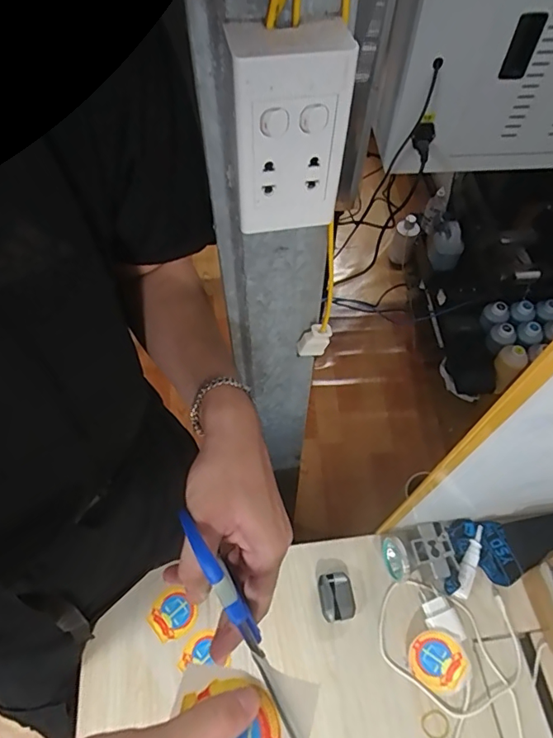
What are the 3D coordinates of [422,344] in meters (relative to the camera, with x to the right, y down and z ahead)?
(0.550, -0.092, 1.824)

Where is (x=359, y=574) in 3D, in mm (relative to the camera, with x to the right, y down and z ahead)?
(120, 296, 696)

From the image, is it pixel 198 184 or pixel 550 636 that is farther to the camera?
pixel 550 636

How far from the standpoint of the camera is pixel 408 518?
697 mm

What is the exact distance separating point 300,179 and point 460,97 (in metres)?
0.875

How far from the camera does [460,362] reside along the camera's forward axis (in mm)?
1723

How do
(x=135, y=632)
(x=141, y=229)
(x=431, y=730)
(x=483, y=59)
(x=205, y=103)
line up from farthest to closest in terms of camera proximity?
(x=483, y=59) > (x=135, y=632) > (x=431, y=730) > (x=141, y=229) > (x=205, y=103)

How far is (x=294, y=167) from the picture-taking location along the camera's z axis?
12.24 inches

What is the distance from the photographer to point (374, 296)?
202.3 centimetres

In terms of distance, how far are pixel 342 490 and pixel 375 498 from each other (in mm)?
105

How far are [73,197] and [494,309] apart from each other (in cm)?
162.2

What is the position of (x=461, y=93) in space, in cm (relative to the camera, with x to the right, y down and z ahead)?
(37.8, -56.1, 98.5)

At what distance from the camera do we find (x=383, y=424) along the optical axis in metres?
1.670

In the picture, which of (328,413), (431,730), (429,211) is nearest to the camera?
(431,730)

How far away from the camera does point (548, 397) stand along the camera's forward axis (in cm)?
83.5

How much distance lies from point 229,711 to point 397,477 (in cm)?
138.2

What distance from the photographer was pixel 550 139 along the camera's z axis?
101.7cm

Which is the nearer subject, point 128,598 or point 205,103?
point 205,103

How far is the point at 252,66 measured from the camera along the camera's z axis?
0.256m

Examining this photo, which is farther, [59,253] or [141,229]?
[141,229]

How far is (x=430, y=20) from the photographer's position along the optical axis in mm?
1014

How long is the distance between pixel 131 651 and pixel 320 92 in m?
0.700

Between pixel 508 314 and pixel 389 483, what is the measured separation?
697mm
